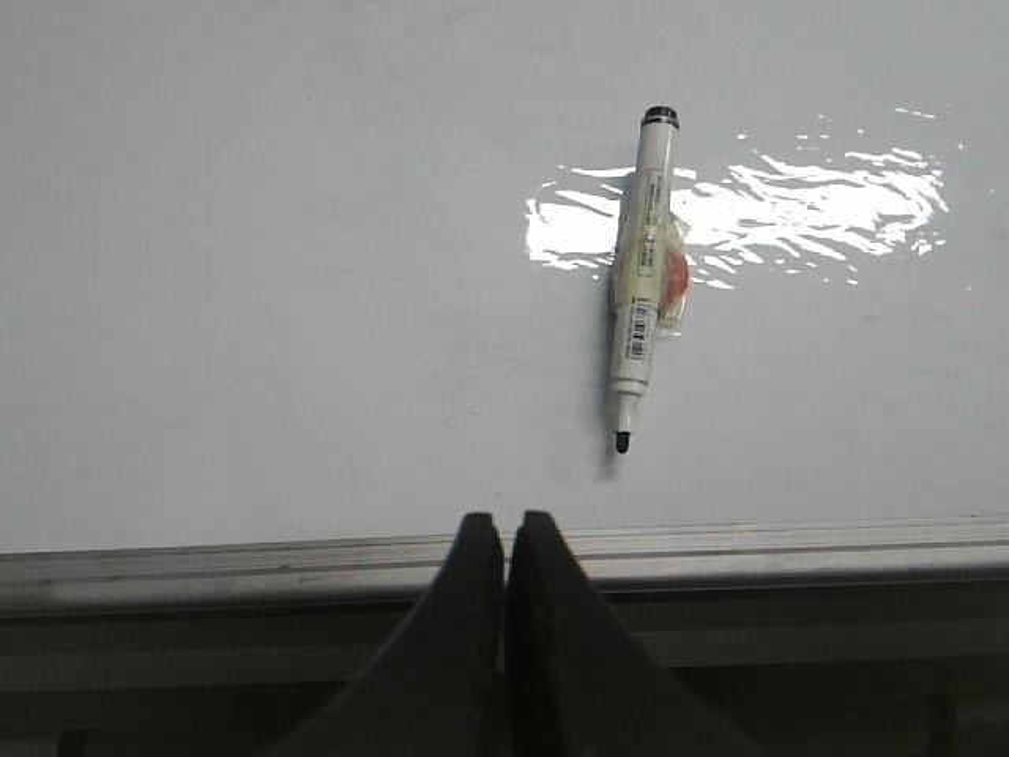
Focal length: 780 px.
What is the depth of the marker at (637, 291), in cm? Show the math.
Actual size: about 13.4 cm
Edges: (622, 451), (656, 108)
Apparent size = sqrt((656 - 622)^2 + (451 - 108)^2) = 345 px
Depth = focal length * actual size / apparent size = 780 * 13.4 / 345 = 30.3 cm
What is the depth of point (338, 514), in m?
0.286
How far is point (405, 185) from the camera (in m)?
0.327
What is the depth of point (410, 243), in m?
0.319
